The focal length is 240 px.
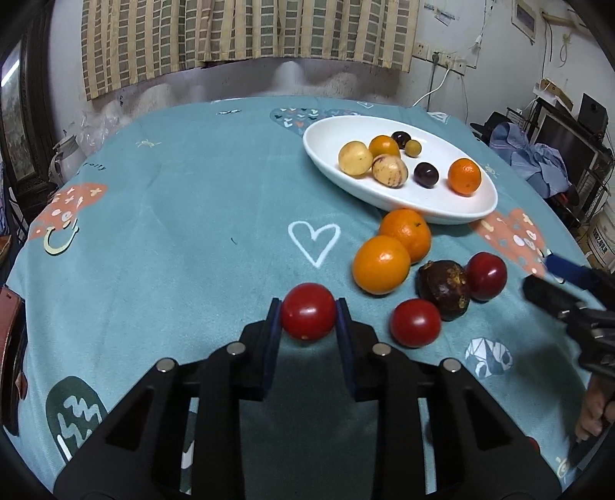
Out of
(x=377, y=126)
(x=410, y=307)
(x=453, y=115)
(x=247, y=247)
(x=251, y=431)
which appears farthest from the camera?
(x=453, y=115)

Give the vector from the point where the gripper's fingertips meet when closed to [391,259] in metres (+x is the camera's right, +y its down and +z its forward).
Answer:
(0.053, -0.025, 0.010)

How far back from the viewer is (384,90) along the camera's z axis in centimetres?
88.4

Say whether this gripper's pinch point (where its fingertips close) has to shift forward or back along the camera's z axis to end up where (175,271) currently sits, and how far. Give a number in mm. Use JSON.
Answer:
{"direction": "forward", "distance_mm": 27}

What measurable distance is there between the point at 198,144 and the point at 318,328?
31.6 cm

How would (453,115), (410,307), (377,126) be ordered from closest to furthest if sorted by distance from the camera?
(410,307) < (377,126) < (453,115)

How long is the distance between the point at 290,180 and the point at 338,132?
0.427 ft

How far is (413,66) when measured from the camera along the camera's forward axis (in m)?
0.785

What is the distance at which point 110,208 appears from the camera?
195 mm

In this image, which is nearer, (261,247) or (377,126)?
(261,247)

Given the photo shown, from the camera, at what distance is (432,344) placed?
0.131 meters

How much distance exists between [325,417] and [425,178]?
256 mm

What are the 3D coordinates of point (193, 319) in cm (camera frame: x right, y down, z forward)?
(-7.4, 4.9, 13.5)

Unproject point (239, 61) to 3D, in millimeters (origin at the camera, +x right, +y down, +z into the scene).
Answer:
(-279, -752, 729)

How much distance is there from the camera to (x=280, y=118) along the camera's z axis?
0.366 m

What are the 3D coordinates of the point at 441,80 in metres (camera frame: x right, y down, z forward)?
(0.672, -0.812, 0.823)

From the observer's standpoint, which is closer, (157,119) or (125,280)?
(125,280)

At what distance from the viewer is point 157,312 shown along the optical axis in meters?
0.134

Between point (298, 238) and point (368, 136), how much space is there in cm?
23.6

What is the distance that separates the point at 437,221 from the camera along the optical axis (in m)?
0.190

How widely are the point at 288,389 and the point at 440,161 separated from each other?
358mm

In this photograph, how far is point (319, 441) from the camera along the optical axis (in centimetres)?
9.2

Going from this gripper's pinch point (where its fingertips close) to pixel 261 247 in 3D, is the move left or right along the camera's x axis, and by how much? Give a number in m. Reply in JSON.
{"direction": "left", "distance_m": 0.035}

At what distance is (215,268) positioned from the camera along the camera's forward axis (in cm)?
16.4

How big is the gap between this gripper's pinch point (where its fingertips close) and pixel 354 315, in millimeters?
37

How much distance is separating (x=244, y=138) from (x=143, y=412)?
1.121 feet

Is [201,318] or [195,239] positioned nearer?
[201,318]
